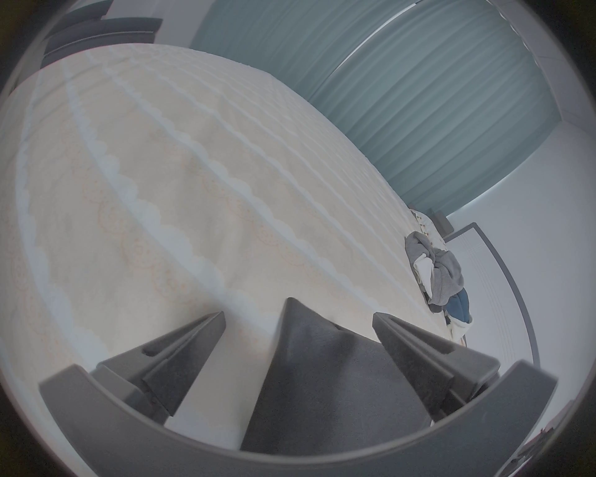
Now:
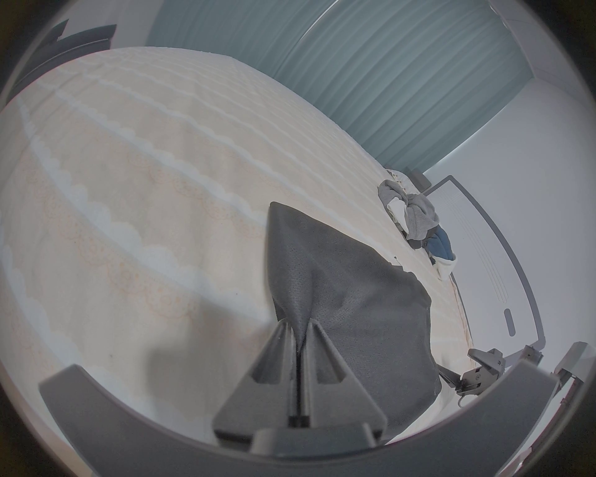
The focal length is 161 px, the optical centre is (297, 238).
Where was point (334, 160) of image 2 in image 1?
[366, 208]
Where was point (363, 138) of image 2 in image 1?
[390, 174]
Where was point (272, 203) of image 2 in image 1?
[291, 299]
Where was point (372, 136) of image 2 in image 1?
[400, 173]
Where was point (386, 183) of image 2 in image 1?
[414, 235]
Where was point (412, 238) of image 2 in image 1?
[434, 303]
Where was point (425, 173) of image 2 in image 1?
[448, 217]
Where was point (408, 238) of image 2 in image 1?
[430, 302]
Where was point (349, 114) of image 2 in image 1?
[379, 148]
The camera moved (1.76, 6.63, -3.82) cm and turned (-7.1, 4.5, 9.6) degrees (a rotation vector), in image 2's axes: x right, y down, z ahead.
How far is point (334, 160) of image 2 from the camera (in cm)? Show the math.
In image 1: (366, 208)
Lens distortion: too large to triangulate
Depth by eye ≈ 37.6 cm
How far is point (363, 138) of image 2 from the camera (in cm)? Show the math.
In image 1: (390, 174)
Lens distortion: too large to triangulate
Depth by eye ≈ 130.0 cm
